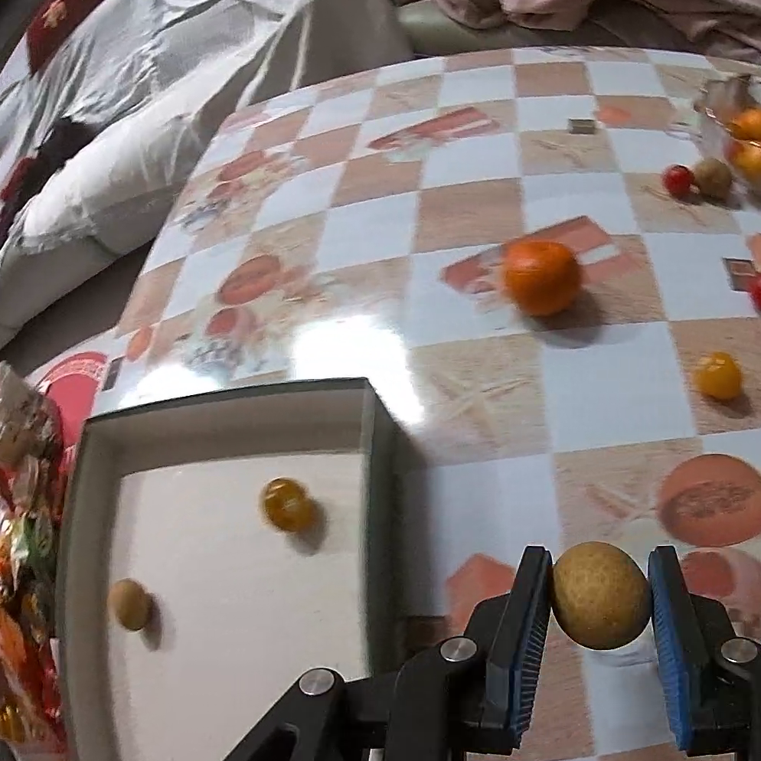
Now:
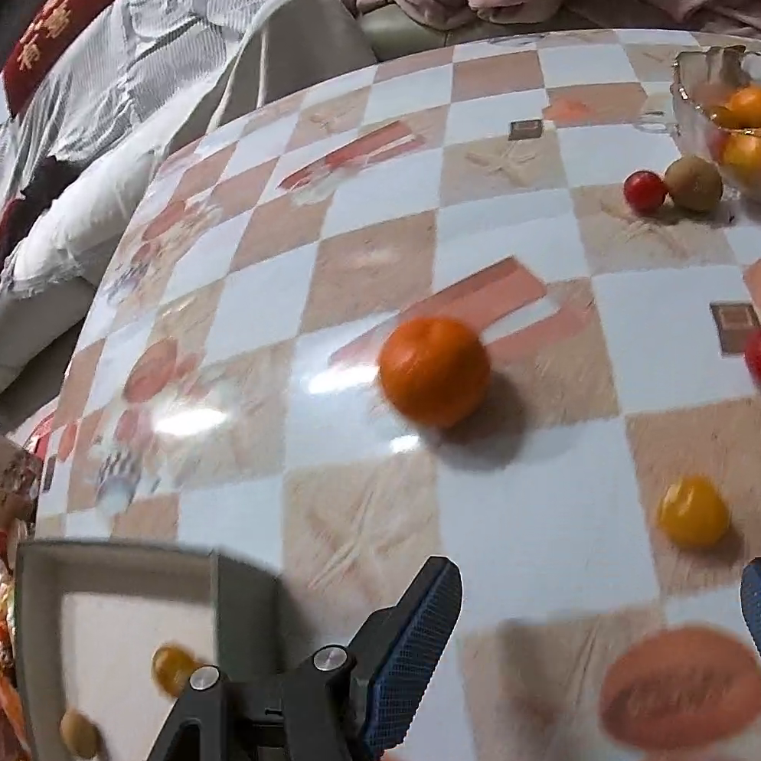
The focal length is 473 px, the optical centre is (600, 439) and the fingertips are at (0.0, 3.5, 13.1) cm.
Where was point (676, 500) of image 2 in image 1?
[707, 364]
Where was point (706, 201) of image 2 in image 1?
[721, 191]
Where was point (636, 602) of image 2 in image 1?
[680, 437]
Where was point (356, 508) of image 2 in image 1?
[472, 371]
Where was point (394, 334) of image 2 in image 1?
[515, 250]
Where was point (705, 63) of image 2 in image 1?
[724, 89]
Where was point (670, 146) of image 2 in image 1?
[693, 150]
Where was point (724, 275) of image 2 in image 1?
[733, 241]
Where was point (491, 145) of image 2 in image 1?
[555, 135]
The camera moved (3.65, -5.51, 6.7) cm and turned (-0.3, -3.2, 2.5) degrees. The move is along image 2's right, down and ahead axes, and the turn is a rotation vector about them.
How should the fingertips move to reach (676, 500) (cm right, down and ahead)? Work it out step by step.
Match in image 1: (707, 364)
Lens distortion: small
With the camera's turn undone = (707, 364) rotated by (0.3, 3.2, -2.5) degrees = (732, 355)
Parallax in y = 355 - 500 = -145 px
Pixels from centre = 355 - 439 = -84 px
Depth = (focal length · move down - pixels from centre · move ahead) / parallax = (473 · (-5.51) - (-84) · 6.7) / (-145) = (-2606.23 - (-562.8)) / (-145) = -2043.43 / (-145) = 14.1 cm
Right of the camera = (x - centre x) · depth / focal length = (676 - 600) · 14.1 / 473 = 2.3 cm
Down from the camera = (y - centre y) · depth / focal length = (500 - 439) · 14.1 / 473 = 1.8 cm
Offset = (right, down, depth) - fingertips = (2.3, 1.8, 14.1) - (0.0, 3.5, 13.1) = (2.3, -1.7, 1.0) cm
Between the fingers? maybe
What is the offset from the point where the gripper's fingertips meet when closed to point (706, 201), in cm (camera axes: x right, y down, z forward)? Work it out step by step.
Match in image 1: (721, 191)
Lens distortion: too large to triangulate
Depth ≈ 19.6 cm
Right of the camera ≈ 4.9 cm
Down from the camera ≈ -11.0 cm
Offset = (right, down, depth) - fingertips = (4.9, -11.0, 19.6) - (0.0, 3.5, 13.1) = (4.9, -14.5, 6.5) cm
Between the fingers? no
